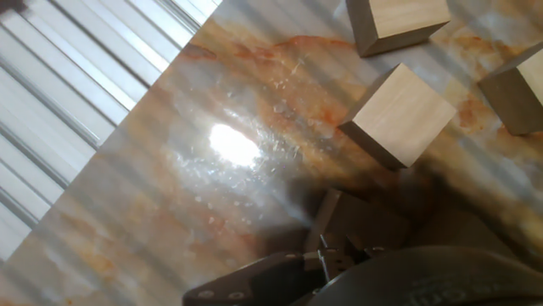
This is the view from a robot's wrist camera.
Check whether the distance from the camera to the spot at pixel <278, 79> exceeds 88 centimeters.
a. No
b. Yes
a. No
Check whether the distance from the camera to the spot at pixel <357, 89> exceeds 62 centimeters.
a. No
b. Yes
a. No
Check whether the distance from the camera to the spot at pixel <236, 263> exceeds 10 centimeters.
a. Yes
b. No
a. Yes
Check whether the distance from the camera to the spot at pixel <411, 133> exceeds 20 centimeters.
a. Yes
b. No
a. Yes
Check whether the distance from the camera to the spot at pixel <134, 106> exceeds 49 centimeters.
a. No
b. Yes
a. No
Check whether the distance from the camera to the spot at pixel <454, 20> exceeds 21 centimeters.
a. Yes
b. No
a. Yes
